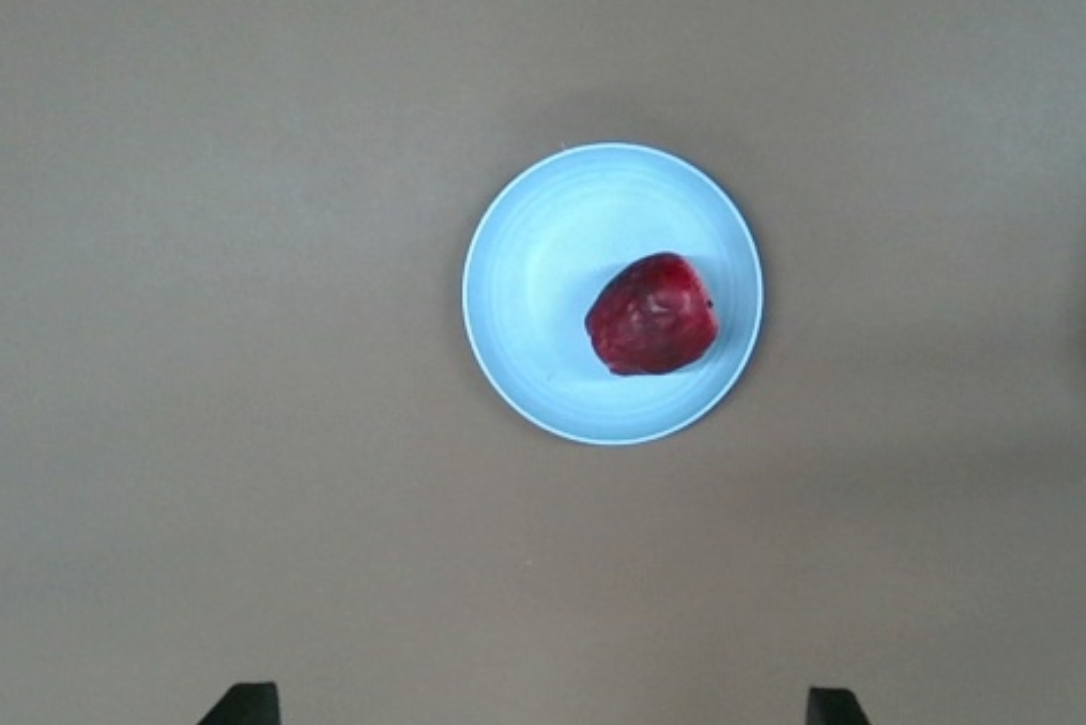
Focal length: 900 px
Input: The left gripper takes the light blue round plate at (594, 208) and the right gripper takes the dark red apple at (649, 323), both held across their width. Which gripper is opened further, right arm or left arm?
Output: left arm
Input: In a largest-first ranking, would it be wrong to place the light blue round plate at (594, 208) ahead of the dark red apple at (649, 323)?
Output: no
